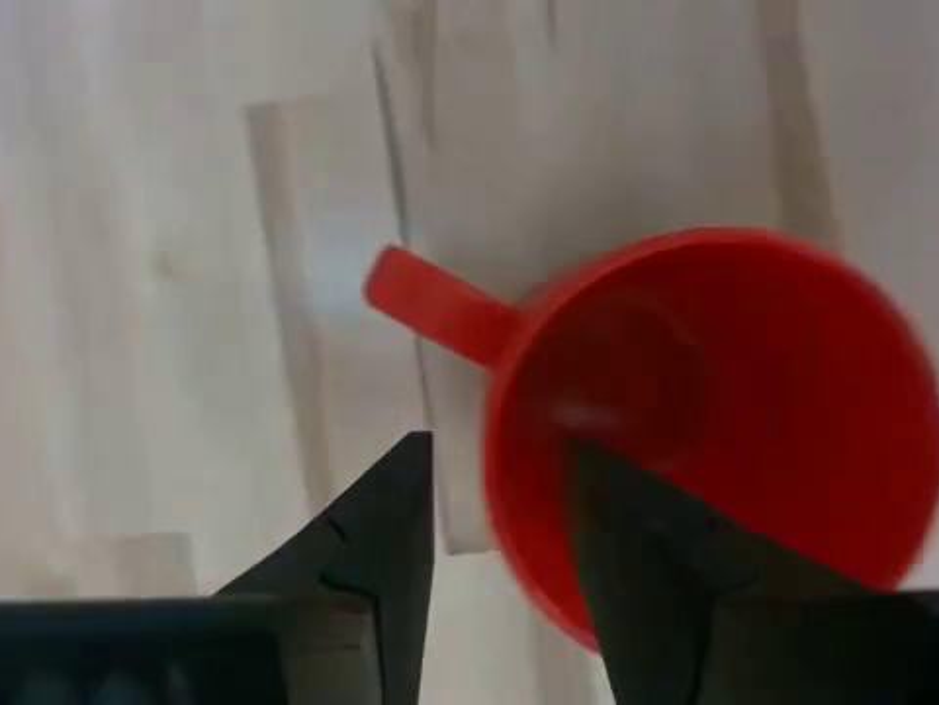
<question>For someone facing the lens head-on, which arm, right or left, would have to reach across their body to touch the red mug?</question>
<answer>right</answer>
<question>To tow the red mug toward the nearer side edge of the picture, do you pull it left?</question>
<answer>no</answer>
